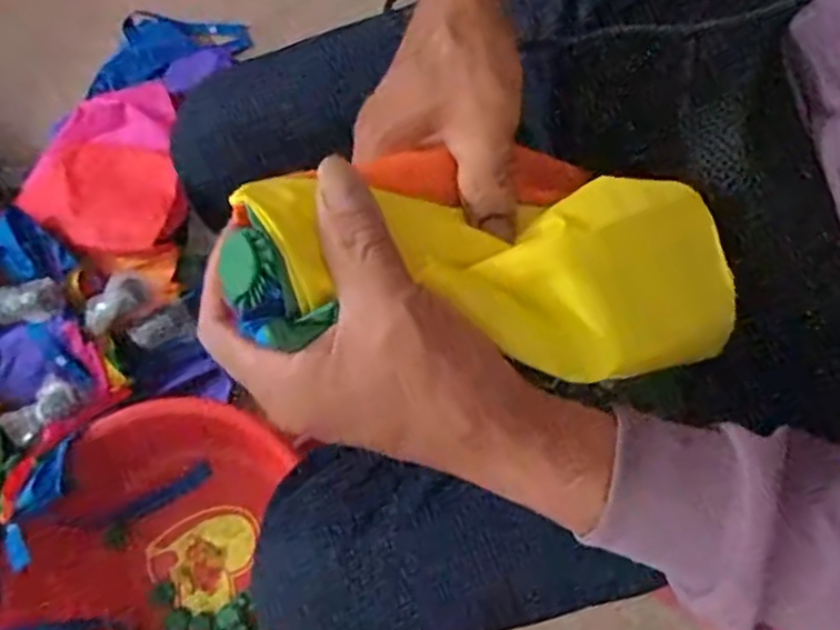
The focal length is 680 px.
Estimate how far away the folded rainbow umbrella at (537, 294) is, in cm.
28.8
